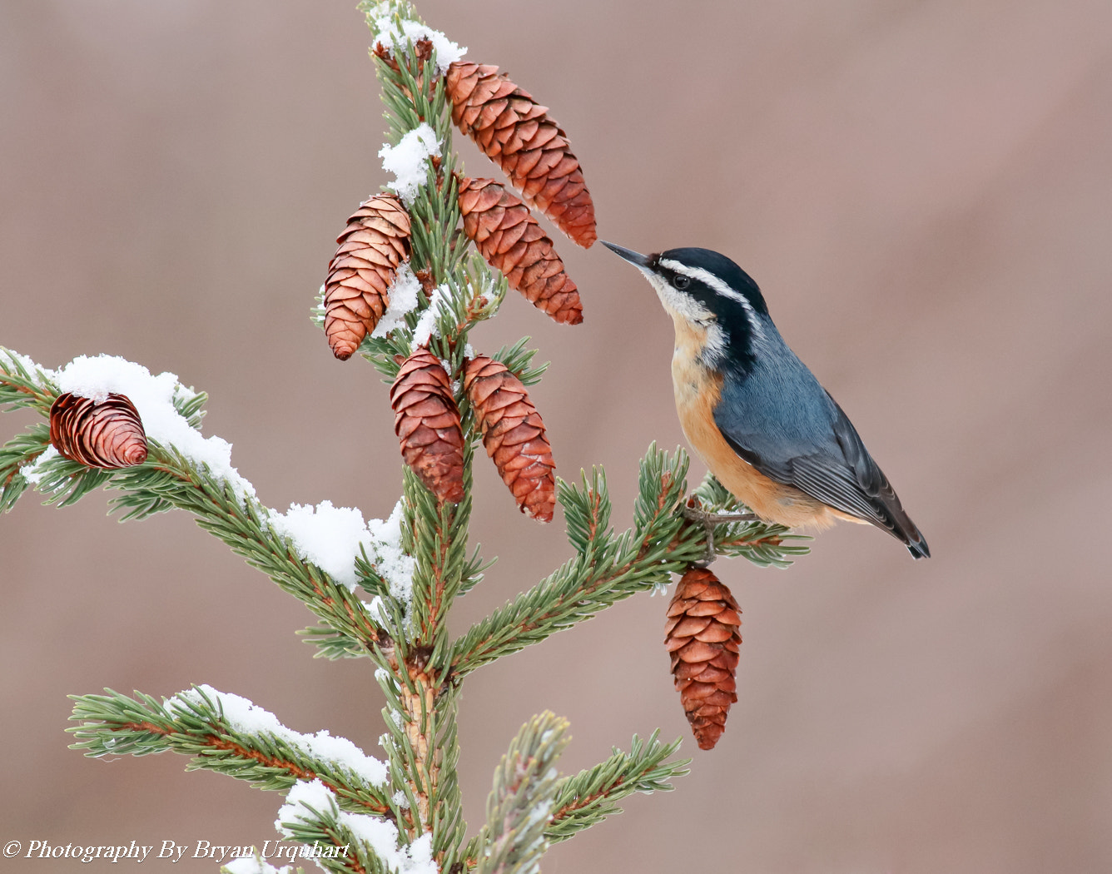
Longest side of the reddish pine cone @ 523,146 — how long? About 5.5 centimeters, I think.
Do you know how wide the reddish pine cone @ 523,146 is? About 1.7 centimeters.
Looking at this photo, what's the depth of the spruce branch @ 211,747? It's roughly 34.3 centimeters from the lens.
